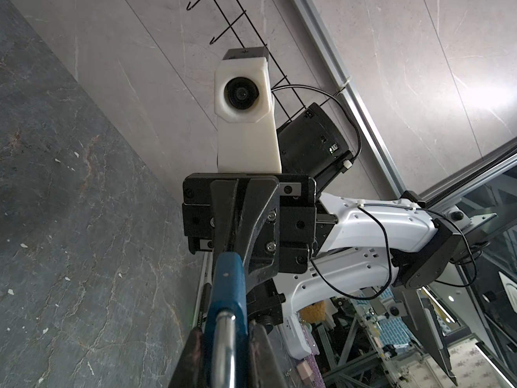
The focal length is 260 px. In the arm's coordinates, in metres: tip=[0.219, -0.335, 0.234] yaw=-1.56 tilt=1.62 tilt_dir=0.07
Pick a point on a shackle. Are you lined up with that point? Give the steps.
Shackle: at (225, 363)
Going straight down, the gripper lands: below the picture
Offset right in the picture ≈ -0.014 m
Offset up in the picture ≈ -0.020 m, ignoring height (the point only appears above the landing spot because of the viewpoint)
Picture right, in the arm's axes = (cos(yaw), sin(yaw)) = (cos(-1.56), sin(-1.56)) = (0.011, -1.000)
Picture up, in the arm's axes = (-sin(yaw), cos(yaw)) = (1.000, 0.011)
Move = offset right · picture right + offset up · picture up = -0.014 · (0.011, -1.000) + (-0.020) · (1.000, 0.011) = (-0.020, 0.014) m
Goal = tip + move = (0.219, -0.335) + (-0.020, 0.014) = (0.199, -0.321) m
Distance to move = √((-0.020)² + 0.014²) = 0.024 m
Lined up (within 0.02 m)? 0.024 ≥ 0.02, so no
